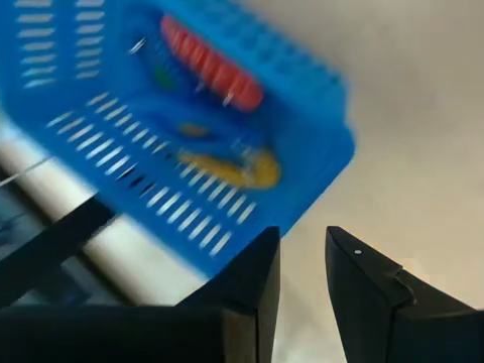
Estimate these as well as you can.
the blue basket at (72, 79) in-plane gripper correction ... 121 millimeters left; 49 millimeters up
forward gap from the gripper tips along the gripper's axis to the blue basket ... 91 millimeters
